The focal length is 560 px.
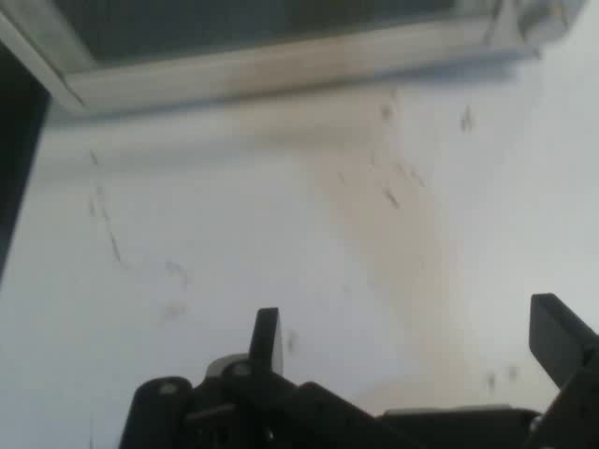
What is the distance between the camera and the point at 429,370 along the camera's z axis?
48.3 centimetres

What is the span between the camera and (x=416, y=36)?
1.689 ft

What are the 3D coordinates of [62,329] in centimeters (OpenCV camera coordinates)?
(-21.5, 9.6, 51.7)

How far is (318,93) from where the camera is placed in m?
0.570

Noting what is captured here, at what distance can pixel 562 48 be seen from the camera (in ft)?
1.857

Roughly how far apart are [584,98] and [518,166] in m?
0.098

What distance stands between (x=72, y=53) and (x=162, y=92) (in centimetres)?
8.6

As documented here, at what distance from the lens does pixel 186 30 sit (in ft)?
1.635

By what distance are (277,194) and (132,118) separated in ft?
0.568

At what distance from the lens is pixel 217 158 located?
0.557 metres

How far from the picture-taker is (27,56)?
460 millimetres

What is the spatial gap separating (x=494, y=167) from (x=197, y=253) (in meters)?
0.290

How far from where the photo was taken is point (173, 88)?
540 millimetres

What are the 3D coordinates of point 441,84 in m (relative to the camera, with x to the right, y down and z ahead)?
(0.140, -0.138, 0.563)

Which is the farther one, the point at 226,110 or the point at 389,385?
the point at 226,110
